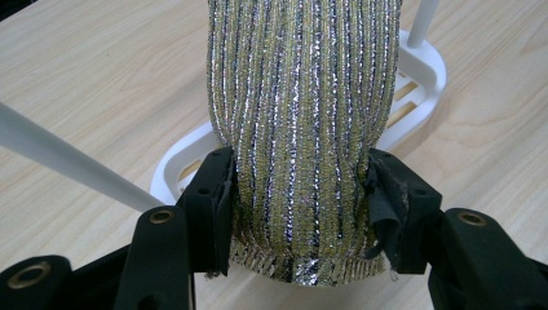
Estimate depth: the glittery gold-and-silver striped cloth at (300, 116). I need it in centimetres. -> 8.3 centimetres
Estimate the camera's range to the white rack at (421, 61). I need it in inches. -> 5.8 inches
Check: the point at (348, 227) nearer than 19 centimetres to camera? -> yes
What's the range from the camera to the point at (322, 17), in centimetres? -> 8.2 centimetres
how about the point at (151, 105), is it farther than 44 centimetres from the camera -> no
